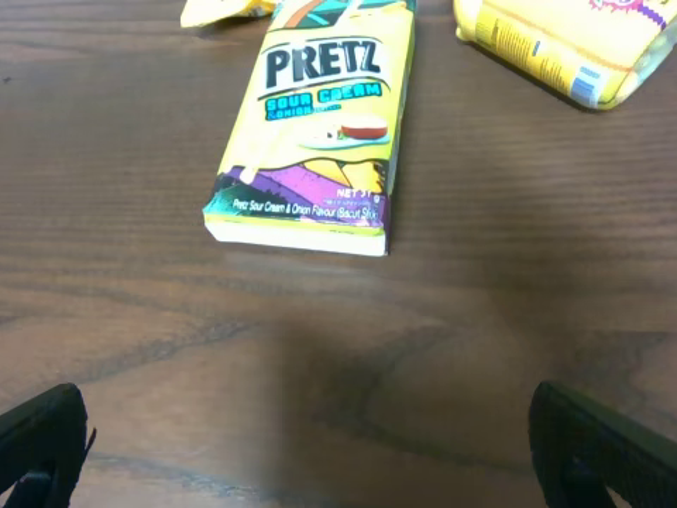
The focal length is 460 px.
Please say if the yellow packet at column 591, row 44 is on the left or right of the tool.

Right

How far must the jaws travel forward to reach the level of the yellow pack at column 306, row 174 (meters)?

Approximately 0.114 m

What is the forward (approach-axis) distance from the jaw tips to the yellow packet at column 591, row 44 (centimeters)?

Approximately 14.3 cm

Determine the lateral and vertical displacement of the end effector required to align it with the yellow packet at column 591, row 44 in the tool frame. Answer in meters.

Right by 0.124 m, then up by 0.071 m

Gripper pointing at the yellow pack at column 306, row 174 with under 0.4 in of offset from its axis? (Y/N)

N

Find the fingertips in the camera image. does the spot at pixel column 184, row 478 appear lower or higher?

Lower

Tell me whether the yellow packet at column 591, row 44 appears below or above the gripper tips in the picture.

Above

